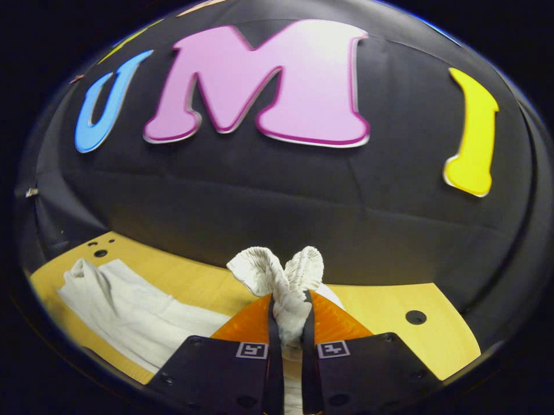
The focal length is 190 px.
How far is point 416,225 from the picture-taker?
0.35 m

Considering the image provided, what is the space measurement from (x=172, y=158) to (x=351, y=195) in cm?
42.5

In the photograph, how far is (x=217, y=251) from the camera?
0.50 meters

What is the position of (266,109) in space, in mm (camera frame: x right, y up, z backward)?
(-23, 212, -308)

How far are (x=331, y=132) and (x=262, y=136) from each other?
0.13 metres

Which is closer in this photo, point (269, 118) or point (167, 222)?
point (269, 118)

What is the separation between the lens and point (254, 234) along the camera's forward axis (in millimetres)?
454

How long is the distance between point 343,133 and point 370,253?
34.1 centimetres

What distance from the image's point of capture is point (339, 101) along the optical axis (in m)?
0.28

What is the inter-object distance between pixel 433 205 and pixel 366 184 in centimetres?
19.3

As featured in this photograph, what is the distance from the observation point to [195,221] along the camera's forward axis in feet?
1.52

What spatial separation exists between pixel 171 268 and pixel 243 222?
26.8 centimetres

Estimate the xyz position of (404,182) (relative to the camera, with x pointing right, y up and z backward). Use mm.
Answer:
(266, 62, -317)

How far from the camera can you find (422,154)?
28.0cm

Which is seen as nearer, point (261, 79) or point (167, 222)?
point (261, 79)

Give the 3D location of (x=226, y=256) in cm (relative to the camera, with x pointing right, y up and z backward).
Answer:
(-14.7, -15.8, -50.0)

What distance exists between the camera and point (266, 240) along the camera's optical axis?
45.6 centimetres

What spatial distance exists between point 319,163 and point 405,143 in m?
0.19

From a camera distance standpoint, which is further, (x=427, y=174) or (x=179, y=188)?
(x=179, y=188)

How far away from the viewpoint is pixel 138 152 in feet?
1.29

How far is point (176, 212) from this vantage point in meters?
0.46
